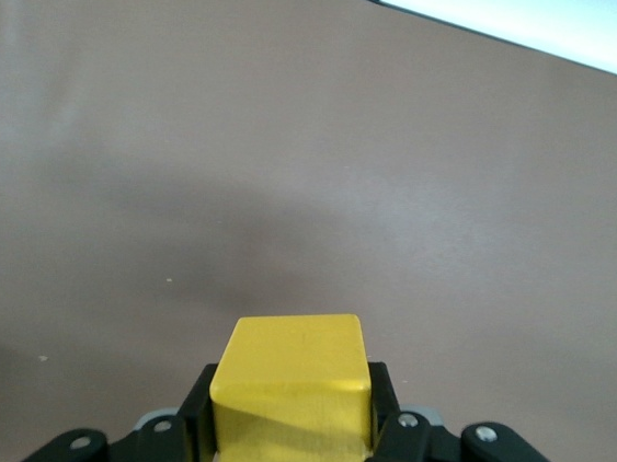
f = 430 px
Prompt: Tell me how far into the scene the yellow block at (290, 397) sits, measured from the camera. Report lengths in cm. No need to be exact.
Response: 13

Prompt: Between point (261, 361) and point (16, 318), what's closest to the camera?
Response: point (261, 361)

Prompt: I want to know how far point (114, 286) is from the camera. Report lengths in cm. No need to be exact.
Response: 43

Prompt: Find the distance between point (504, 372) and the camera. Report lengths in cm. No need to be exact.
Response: 41

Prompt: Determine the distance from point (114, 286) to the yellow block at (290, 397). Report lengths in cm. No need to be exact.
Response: 35

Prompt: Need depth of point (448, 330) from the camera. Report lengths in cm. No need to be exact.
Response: 41

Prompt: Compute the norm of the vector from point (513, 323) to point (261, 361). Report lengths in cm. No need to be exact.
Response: 34

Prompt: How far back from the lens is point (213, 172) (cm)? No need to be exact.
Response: 42

